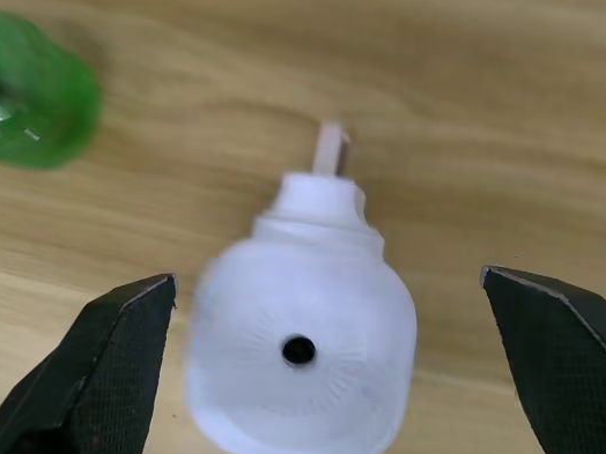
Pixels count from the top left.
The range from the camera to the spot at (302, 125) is 6.5in.
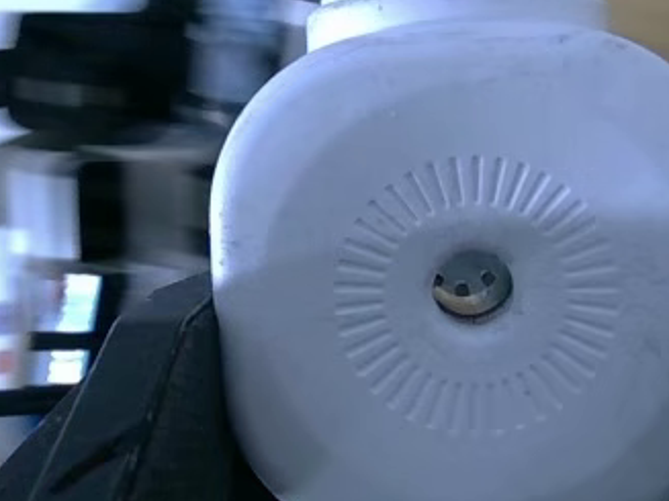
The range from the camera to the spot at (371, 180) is 3.2in.
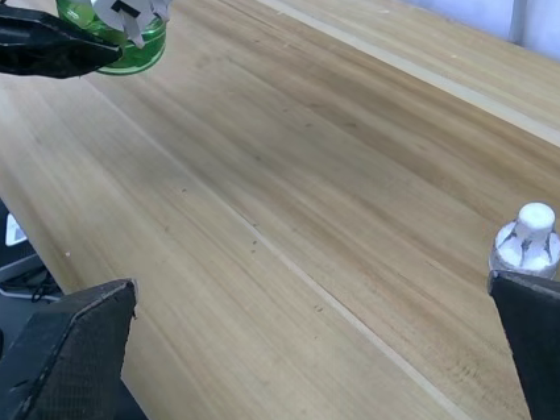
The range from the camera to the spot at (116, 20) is 7.9in.
